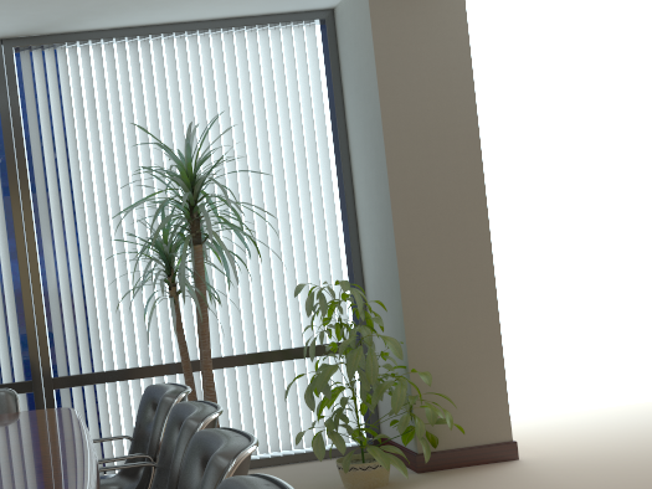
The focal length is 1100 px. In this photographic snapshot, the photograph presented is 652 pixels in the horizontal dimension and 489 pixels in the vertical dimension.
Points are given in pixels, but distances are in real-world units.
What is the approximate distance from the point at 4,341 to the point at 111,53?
6.78 feet

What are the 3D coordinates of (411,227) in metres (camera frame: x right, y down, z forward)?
(0.51, -0.10, 6.76)

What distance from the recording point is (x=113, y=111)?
7.34m

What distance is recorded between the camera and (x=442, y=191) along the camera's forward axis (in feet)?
22.3

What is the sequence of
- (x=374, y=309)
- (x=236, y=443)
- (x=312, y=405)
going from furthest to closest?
(x=374, y=309), (x=312, y=405), (x=236, y=443)

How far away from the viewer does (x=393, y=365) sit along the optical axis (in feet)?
23.2

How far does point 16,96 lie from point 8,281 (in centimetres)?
122

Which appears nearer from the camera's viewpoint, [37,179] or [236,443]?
[236,443]

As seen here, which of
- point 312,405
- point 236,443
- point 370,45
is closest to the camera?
point 236,443

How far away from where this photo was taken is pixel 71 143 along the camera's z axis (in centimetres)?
727

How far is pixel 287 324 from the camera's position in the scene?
753 centimetres

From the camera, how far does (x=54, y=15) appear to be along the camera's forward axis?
6.67 meters

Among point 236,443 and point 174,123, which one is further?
point 174,123

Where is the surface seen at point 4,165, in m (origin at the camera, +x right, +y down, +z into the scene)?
(-2.16, -0.53, 7.20)

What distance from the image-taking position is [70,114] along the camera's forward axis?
7.26m

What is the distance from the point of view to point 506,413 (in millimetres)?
6847

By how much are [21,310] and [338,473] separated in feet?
7.76

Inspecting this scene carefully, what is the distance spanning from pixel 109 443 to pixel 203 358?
1.21 metres

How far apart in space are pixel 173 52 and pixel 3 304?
2.05 metres

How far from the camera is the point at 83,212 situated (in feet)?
23.8

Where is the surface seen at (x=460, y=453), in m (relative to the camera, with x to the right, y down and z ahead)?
(0.81, 1.28, 6.76)

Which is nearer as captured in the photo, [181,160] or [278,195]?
[181,160]

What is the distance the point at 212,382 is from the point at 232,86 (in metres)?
2.16
